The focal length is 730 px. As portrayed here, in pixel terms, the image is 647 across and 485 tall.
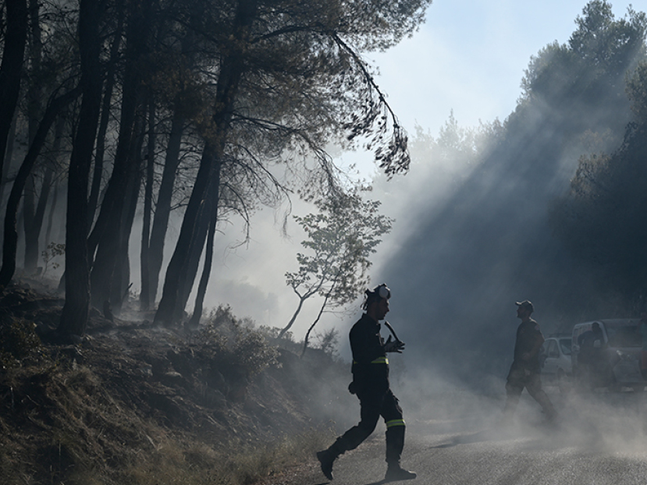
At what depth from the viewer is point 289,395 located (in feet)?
49.0

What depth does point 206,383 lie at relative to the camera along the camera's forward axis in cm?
1157

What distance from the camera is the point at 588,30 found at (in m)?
58.8

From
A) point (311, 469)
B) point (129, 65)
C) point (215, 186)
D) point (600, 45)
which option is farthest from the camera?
point (600, 45)

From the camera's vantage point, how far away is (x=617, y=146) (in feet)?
115

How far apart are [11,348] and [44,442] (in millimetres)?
1561

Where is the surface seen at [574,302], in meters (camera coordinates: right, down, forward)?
(11.82, 2.85, 33.46)

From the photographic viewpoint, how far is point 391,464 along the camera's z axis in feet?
23.0

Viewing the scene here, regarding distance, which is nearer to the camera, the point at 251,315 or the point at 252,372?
the point at 252,372

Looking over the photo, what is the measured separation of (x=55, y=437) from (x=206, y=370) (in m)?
4.93

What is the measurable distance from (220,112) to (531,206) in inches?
1431

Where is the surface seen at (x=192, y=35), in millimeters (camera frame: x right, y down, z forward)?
(-2312, -3668, 13036)

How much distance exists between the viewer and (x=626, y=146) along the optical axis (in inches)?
1128

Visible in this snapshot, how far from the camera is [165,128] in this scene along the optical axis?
14.4 m

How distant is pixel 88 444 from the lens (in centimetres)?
740

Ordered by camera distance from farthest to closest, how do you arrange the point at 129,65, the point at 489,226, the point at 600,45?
the point at 600,45
the point at 489,226
the point at 129,65

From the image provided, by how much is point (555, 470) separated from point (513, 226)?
130ft

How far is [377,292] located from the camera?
730 centimetres

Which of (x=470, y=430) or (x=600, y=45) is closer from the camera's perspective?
(x=470, y=430)

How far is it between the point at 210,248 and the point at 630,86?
20.8 metres

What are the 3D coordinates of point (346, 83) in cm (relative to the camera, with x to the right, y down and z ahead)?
(38, -265, 1214)

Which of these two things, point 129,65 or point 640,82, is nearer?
point 129,65

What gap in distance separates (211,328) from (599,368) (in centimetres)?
930
